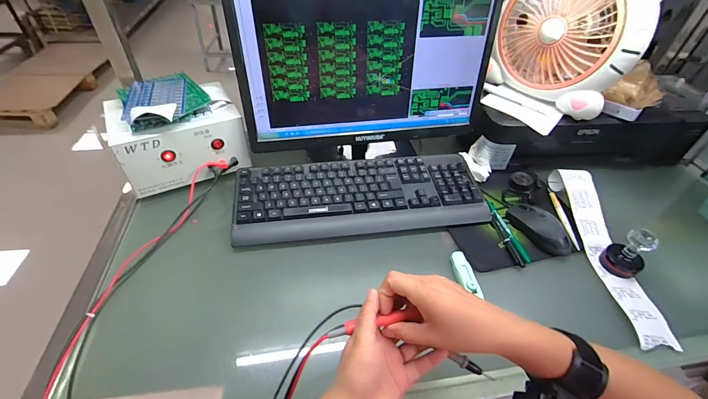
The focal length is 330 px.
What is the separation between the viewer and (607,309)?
18.72 inches

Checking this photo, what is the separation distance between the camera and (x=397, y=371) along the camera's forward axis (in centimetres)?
34.6

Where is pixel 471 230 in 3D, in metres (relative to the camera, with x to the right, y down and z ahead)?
(0.204, 0.054, 0.576)

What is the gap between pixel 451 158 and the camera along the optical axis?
66.6cm

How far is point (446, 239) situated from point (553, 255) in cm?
17.3

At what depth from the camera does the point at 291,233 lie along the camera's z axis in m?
0.536

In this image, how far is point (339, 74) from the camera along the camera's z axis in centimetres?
56.5

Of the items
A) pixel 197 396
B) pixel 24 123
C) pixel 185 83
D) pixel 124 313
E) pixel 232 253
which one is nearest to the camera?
pixel 197 396

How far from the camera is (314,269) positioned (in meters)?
0.513

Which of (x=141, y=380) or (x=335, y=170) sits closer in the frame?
(x=141, y=380)

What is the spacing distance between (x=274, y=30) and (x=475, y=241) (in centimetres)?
46.7

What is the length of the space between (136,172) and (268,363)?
14.78 inches

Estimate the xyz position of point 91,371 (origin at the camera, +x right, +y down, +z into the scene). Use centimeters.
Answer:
(-31.3, 20.5, 39.5)

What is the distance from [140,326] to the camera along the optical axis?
44.0 centimetres

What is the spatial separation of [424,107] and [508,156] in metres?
0.197

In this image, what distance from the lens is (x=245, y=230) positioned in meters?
0.531

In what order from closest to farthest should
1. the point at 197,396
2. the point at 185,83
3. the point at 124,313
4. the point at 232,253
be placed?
the point at 197,396 → the point at 124,313 → the point at 232,253 → the point at 185,83

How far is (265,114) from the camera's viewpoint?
0.575m

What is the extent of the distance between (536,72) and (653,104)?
218mm

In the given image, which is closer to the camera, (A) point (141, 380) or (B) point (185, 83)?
(A) point (141, 380)

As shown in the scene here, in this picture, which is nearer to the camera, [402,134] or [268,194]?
[268,194]

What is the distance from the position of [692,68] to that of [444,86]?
5.285 feet

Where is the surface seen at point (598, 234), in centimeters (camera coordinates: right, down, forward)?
(41.7, 5.9, 56.6)
